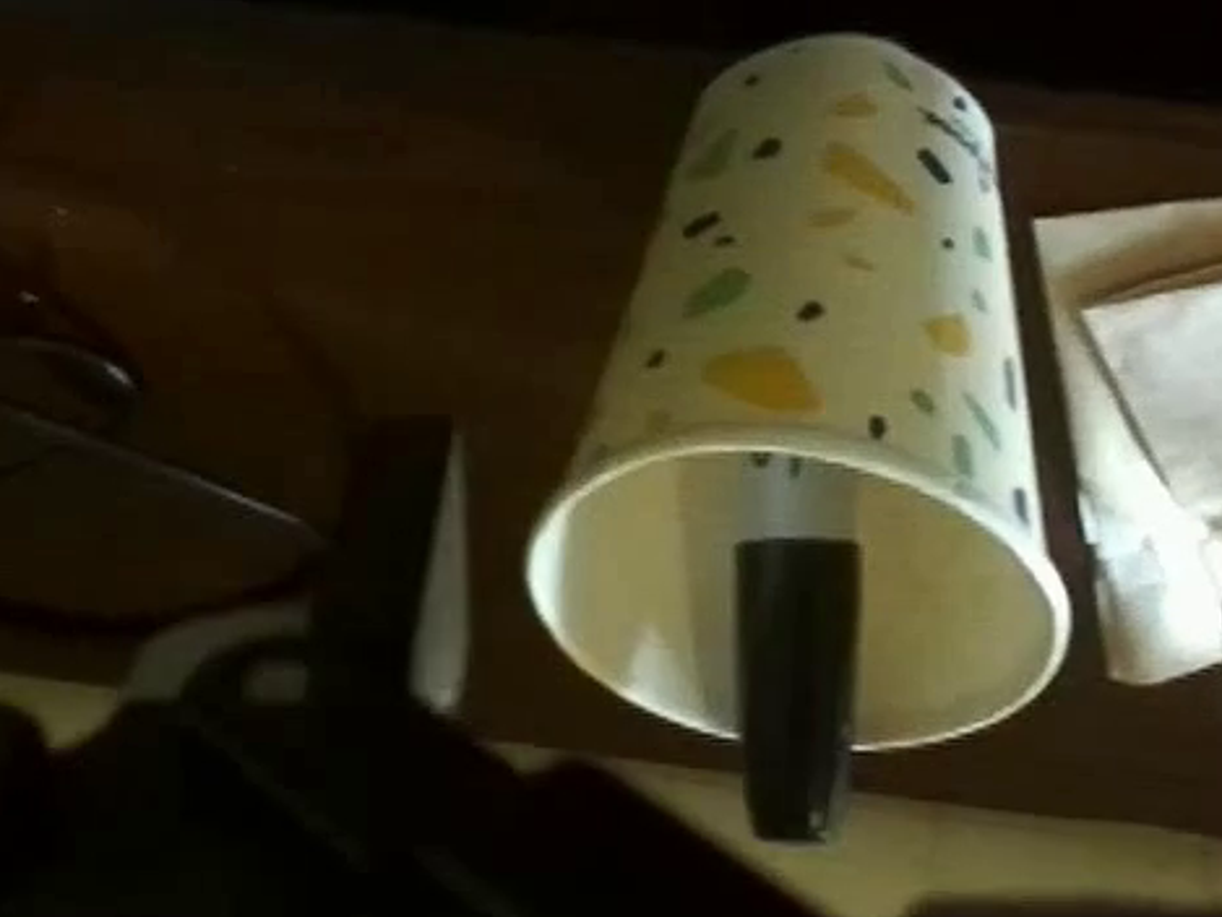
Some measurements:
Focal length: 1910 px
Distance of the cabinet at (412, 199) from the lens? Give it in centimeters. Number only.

42.0

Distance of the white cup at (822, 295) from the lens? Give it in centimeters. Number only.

30.5

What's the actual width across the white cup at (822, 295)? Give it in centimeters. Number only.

7.7

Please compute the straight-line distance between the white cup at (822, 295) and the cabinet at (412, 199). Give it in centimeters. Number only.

14.0

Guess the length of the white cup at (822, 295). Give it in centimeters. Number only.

13.7

